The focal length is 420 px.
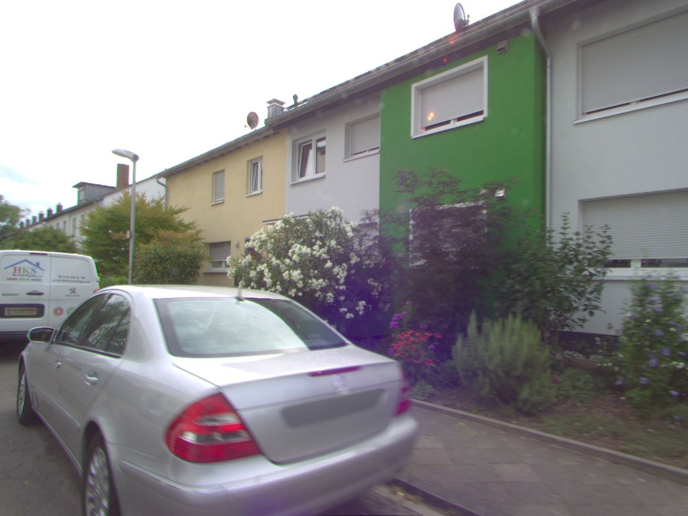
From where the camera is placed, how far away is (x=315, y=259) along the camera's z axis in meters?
7.00

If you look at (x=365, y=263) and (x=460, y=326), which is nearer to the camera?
(x=460, y=326)

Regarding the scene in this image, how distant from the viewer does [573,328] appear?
6.91 m

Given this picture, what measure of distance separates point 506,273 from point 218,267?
13.6 meters

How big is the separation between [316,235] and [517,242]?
3550 millimetres

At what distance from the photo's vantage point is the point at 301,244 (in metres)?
7.70

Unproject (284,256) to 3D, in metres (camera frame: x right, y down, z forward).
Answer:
(-1.02, -0.03, 7.40)

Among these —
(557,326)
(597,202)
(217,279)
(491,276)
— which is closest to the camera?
(557,326)

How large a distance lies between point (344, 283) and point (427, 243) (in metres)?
1.46

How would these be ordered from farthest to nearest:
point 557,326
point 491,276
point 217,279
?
1. point 217,279
2. point 491,276
3. point 557,326

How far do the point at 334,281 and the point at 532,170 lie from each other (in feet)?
12.8

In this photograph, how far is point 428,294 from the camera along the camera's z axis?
21.1 feet

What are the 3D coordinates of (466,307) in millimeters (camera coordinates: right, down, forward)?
(1879, 736, 6373)

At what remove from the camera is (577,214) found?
23.4 feet

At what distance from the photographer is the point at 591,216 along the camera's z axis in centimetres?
714

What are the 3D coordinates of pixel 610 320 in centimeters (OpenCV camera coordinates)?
(437, 99, 667)

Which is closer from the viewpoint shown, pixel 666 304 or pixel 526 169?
pixel 666 304

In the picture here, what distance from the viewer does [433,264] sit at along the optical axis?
6.53 metres

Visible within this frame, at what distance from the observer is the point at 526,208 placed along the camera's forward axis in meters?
7.26

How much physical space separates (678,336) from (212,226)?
1532 centimetres

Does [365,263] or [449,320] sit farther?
[365,263]

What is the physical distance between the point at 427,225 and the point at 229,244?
11.4 meters

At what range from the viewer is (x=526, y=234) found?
7.21m
